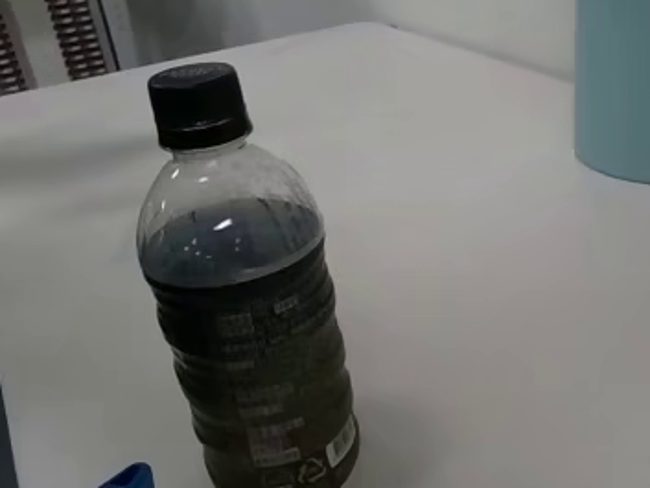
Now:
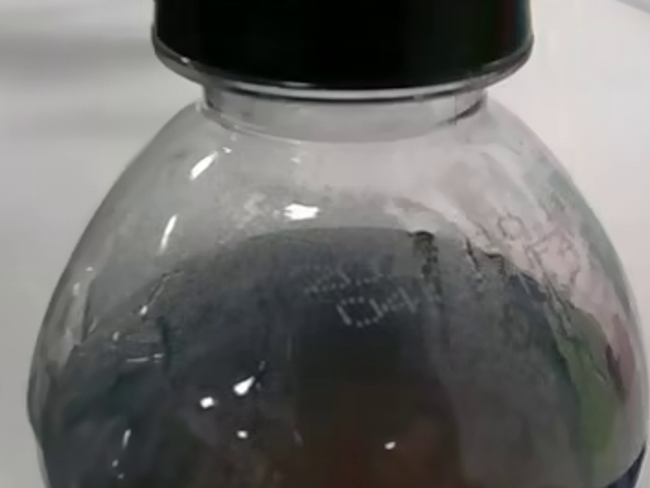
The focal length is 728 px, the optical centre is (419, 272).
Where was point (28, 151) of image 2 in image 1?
[59, 228]
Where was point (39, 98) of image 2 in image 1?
[56, 194]
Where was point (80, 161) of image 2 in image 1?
[95, 228]
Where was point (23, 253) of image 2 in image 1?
[72, 285]
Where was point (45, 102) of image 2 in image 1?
[61, 196]
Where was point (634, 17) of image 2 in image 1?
[490, 65]
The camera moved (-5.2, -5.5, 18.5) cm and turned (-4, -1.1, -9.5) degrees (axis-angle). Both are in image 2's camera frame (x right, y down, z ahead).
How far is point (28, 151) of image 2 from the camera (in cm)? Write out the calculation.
Match in image 1: (59, 228)
Lens distortion: small
Corrected for the turn = (59, 228) rotated by (4, 1.1, 9.5) degrees = (89, 120)
Disparity in x = 89 − 28 = 61 px
Pixels from centre = 89 − 419 = -330 px
Depth = (focal length × move right − pixels from centre × move ahead) / disparity = (728 × (-5.2) − (-330) × 18.5) / 61 = (-3785.6 − (-6105)) / 61 = 2319.4 / 61 = 38.0 cm
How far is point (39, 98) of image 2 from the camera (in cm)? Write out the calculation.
Match in image 1: (56, 194)
Lens distortion: small
Corrected for the turn = (56, 194) rotated by (4, 1.1, 9.5) degrees = (91, 85)
Disparity in x = 91 − 39 = 52 px
Pixels from centre = 91 − 419 = -328 px
Depth = (focal length × move right − pixels from centre × move ahead) / disparity = (728 × (-5.2) − (-328) × 18.5) / 52 = (-3785.6 − (-6068)) / 52 = 2282.4 / 52 = 43.9 cm
